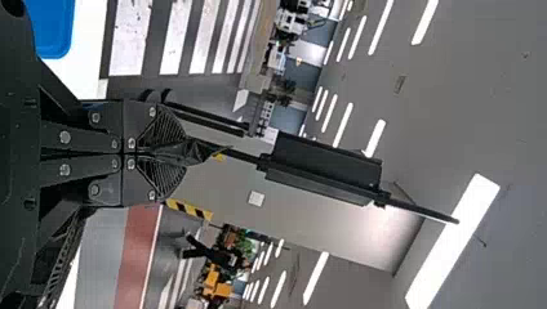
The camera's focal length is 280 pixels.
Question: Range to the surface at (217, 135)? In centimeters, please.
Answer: I'd say 252.7 centimeters.

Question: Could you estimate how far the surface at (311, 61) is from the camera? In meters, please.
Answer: Around 9.037 meters.

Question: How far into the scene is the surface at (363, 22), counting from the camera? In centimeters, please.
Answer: It's 679.9 centimeters away.

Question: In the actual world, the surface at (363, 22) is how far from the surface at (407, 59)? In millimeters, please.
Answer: It comes to 3525 millimeters.

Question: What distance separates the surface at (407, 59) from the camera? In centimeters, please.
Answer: Around 385.5 centimeters.

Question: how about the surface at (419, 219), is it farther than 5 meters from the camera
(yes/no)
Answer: No.

